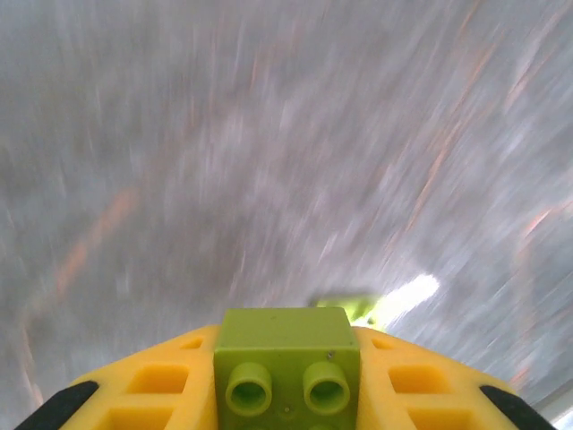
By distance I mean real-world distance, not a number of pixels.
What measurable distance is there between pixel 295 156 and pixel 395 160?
51mm

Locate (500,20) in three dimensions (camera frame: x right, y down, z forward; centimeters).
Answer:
(11.7, -10.5, 18.7)

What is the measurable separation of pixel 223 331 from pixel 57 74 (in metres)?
0.157

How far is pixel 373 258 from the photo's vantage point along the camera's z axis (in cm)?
17.5

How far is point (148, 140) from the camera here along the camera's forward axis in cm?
16.7

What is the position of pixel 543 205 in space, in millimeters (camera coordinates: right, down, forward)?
(138, -5, 185)

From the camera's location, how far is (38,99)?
163 mm

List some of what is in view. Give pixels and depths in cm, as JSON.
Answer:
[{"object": "small yellow-green studded brick", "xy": [286, 345], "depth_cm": 7.3}]

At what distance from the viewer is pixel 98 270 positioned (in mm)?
163

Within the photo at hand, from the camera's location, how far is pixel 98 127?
165 millimetres

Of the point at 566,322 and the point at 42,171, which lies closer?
the point at 42,171

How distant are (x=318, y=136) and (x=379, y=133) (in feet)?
0.103

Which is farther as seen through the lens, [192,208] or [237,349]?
[192,208]

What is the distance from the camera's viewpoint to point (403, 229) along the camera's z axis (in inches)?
6.97

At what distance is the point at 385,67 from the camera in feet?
0.589

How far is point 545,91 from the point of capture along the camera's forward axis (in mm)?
187

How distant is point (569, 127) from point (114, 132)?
0.773ft
